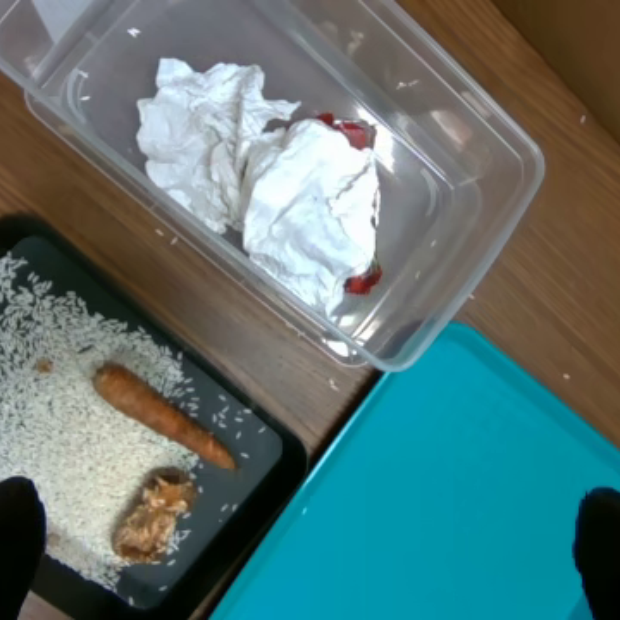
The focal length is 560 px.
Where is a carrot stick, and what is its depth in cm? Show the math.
Position in the image: (124, 390)
Edge pixels: (97, 371), (233, 468)
Size in pixels = sqrt((233 - 97)^2 + (468 - 371)^2) = 167 px
Actual size: about 12.1 cm
Distance = focal length * actual size / size in pixels = 560 * 12.1 / 167 = 40.6 cm
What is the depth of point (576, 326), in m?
0.51
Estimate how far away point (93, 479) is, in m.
0.40
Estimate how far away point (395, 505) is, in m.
0.46
